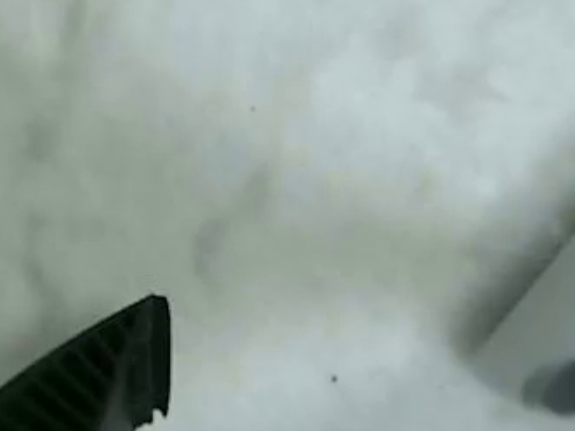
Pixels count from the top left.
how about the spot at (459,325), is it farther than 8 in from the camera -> No.
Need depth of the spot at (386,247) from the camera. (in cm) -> Approximately 13.9 cm.
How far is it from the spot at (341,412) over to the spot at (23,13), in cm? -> Approximately 8.8 cm.
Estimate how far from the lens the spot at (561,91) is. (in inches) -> Approximately 5.5 in.
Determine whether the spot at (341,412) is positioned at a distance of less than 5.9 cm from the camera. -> No.
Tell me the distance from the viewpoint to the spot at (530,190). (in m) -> Approximately 0.141 m.
